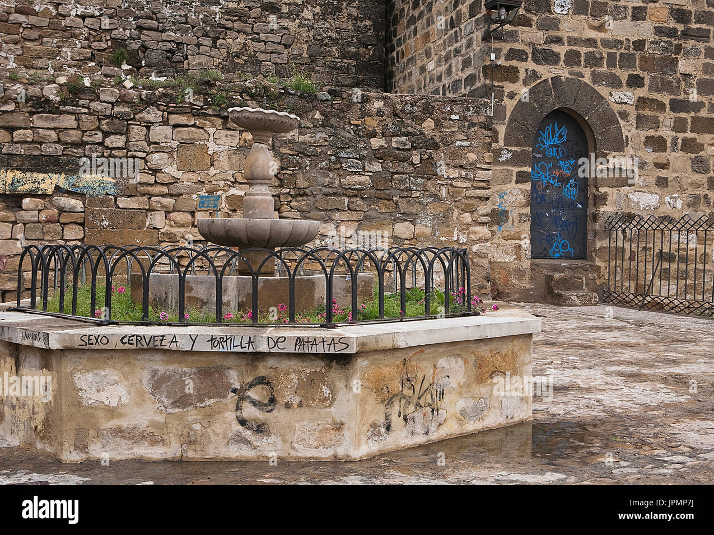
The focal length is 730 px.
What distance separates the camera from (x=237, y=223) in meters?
4.68

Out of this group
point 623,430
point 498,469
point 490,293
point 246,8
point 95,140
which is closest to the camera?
point 498,469

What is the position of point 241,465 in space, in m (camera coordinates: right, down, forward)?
(-0.58, 0.99, 3.66)

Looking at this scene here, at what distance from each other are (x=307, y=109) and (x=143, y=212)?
7.65 ft

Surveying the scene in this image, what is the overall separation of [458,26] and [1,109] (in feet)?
19.8

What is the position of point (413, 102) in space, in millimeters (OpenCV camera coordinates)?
(714, -2109, 9296)

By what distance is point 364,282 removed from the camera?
5.04 meters

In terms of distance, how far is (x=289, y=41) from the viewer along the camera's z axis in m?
11.9

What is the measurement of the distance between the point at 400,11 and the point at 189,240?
231 inches

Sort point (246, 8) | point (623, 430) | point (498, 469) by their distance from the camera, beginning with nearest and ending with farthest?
point (498, 469) < point (623, 430) < point (246, 8)

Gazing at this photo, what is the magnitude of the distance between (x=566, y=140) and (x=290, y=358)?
25.2ft

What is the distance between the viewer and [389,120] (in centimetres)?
923

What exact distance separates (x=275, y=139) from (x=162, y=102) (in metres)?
1.37

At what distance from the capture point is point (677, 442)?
4002 mm

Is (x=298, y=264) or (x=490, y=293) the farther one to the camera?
(x=490, y=293)

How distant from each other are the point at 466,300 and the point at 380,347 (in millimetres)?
1236

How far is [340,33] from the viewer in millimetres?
12063

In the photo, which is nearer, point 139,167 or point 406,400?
point 406,400

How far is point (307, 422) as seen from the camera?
12.3ft

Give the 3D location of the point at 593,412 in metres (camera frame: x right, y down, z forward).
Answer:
(1.52, 0.93, 4.67)

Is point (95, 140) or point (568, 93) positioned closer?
point (95, 140)

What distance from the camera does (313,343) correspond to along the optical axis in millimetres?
3699

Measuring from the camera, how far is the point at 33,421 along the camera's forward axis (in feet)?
12.9
